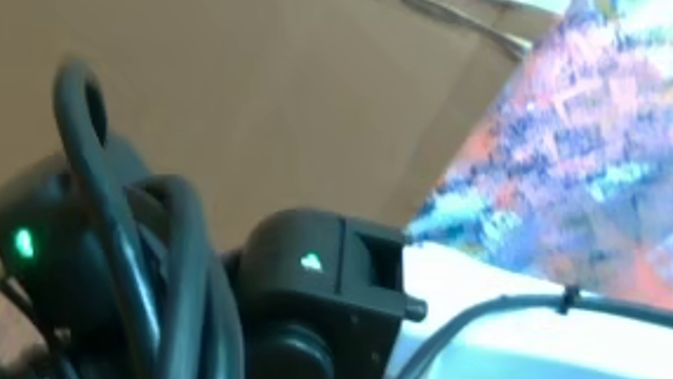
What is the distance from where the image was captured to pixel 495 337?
296 millimetres

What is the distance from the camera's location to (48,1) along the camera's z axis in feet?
2.474

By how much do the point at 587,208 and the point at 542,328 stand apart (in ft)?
2.232

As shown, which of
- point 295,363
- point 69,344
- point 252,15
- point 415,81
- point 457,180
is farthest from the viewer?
point 457,180

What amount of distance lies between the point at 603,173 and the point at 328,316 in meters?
0.718

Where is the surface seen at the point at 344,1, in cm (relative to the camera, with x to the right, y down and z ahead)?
(0.5, -18.8, 79.1)

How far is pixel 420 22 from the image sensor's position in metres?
0.810

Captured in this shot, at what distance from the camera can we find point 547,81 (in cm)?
87.0

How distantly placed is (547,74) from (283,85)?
0.277 m

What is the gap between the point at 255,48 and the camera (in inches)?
31.59

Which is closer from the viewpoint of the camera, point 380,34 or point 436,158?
point 380,34

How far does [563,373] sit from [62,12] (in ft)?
2.102

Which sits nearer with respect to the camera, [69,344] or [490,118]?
[69,344]

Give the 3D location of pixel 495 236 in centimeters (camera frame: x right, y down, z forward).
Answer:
(18.3, 5.7, 96.1)

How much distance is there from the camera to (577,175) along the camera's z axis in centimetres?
92.9

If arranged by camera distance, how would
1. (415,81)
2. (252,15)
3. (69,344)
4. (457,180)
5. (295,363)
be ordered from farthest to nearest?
(457,180) → (415,81) → (252,15) → (69,344) → (295,363)

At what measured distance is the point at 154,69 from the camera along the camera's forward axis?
2.620 feet

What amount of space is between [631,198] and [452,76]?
272 mm

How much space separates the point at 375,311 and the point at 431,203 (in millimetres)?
660

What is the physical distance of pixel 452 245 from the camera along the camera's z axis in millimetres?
962

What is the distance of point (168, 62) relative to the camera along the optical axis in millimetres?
798

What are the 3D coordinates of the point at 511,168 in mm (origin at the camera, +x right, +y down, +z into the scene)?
(191, -23, 918)

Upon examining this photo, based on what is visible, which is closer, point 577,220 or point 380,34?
point 380,34
